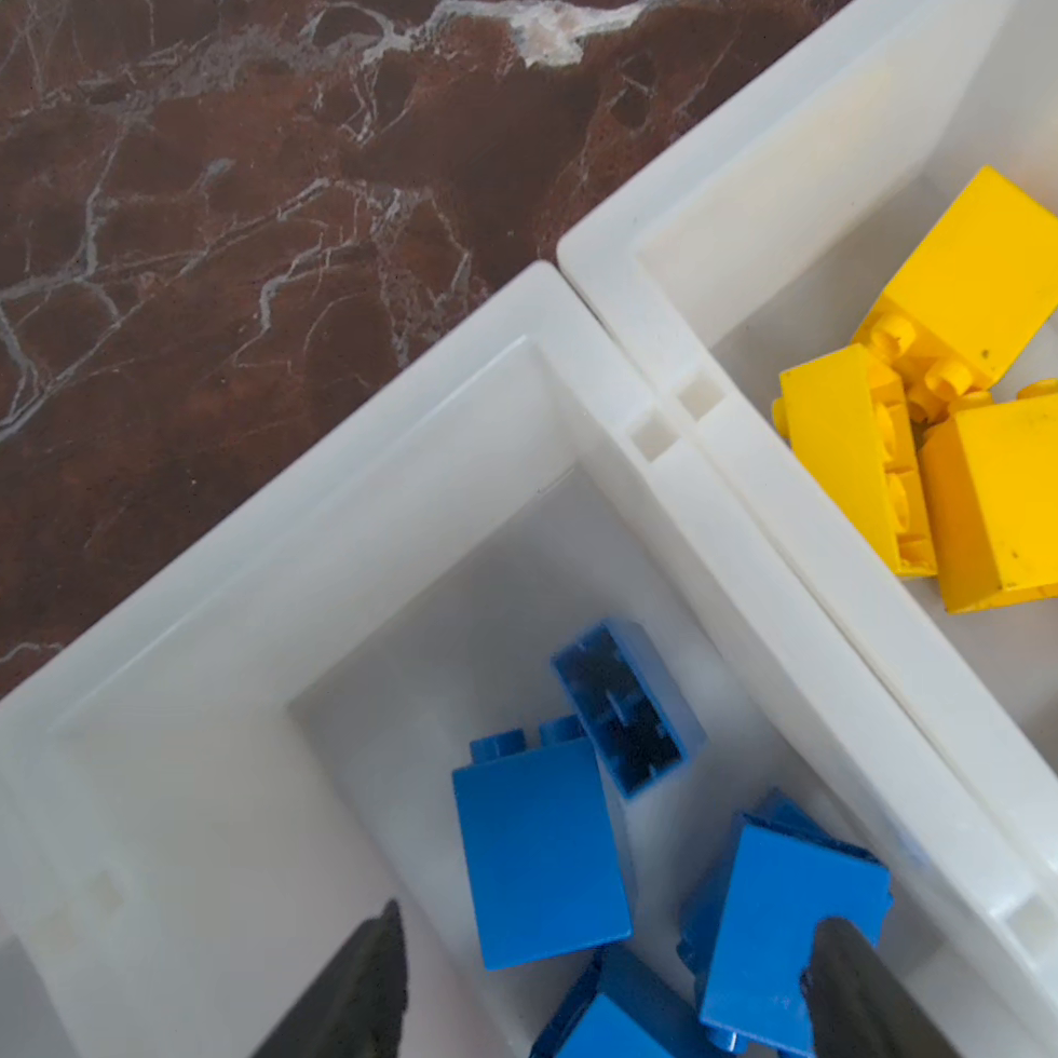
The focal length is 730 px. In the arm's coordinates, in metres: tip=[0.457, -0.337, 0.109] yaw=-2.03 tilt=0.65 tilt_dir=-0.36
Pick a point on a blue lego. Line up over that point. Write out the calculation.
Blue lego: at (635, 713)
Where the gripper would land: (622, 859)
Offset right in the image ~ 0.004 m
Offset up in the image ~ 0.029 m
Image right, in the arm's axes = (cos(yaw), sin(yaw)) = (cos(-2.03), sin(-2.03)) = (-0.443, -0.896)
Image up, in the arm's axes = (-sin(yaw), cos(yaw)) = (0.896, -0.443)
Move = offset right * image right + offset up * image up = 0.004 * (-0.443, -0.896) + 0.029 * (0.896, -0.443) = (0.024, -0.016) m
Goal = tip + move = (0.457, -0.337) + (0.024, -0.016) = (0.481, -0.353) m
Length of the move = sqrt(0.024**2 + (-0.016)**2) = 0.029 m
Already lined up (within 0.02 m)? 0.029 >= 0.02, so no
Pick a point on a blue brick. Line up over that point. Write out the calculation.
Blue brick: at (534, 806)
Where the gripper would land: (622, 859)
Offset right in the image ~ -0.018 m
Offset up in the image ~ 0.010 m
Image right, in the arm's axes = (cos(yaw), sin(yaw)) = (cos(-2.03), sin(-2.03)) = (-0.443, -0.896)
Image up, in the arm's axes = (-sin(yaw), cos(yaw)) = (0.896, -0.443)
Move = offset right * image right + offset up * image up = -0.018 * (-0.443, -0.896) + 0.010 * (0.896, -0.443) = (0.017, 0.012) m
Goal = tip + move = (0.457, -0.337) + (0.017, 0.012) = (0.474, -0.325) m
Length of the move = sqrt(0.017**2 + 0.012**2) = 0.021 m
Already lined up (within 0.02 m)? 0.021 >= 0.02, so no
